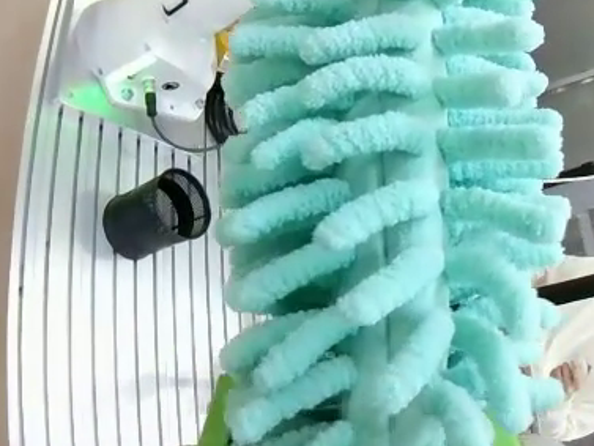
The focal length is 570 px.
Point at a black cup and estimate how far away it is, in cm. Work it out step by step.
Position in the image: (167, 213)
Edge pixels: (106, 232), (205, 195)
Size in pixels = √((205 − 106)² + (232 − 195)²) = 106 px
Real size ≈ 12.5 cm
Depth = focal length × real size / size in pixels = 570 × 12.5 / 106 = 67.2 cm
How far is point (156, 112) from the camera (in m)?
0.67
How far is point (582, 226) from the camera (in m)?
2.47
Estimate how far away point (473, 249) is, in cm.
11.1
